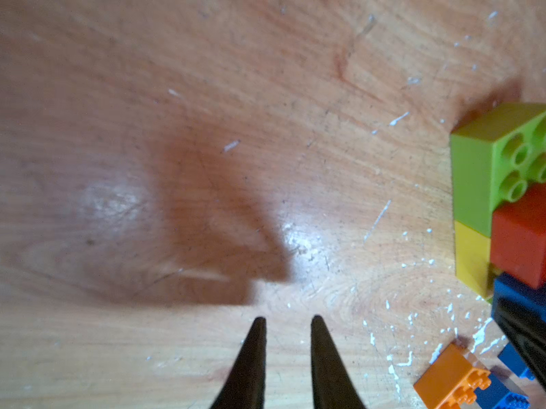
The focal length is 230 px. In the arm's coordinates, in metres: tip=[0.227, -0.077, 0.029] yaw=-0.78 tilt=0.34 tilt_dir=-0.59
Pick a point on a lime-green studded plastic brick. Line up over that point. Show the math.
Lime-green studded plastic brick: pixel (502, 146)
Where the gripper would land: (276, 299)
Error right in the image ≈ 0.089 m
Error up in the image ≈ 0.066 m
Image right, in the arm's axes = (cos(yaw), sin(yaw)) = (cos(-0.78), sin(-0.78)) = (0.711, -0.703)
Image up, in the arm's axes = (-sin(yaw), cos(yaw)) = (0.703, 0.711)
Move = error right × image right + error up × image up = 0.089 × (0.711, -0.703) + 0.066 × (0.703, 0.711) = (0.110, -0.016) m
Goal = tip + move = (0.227, -0.077) + (0.110, -0.016) = (0.337, -0.093) m
Length of the move = √(0.110² + (-0.016)²) = 0.111 m
Already lined up (within 0.02 m)? 0.111 ≥ 0.02, so no
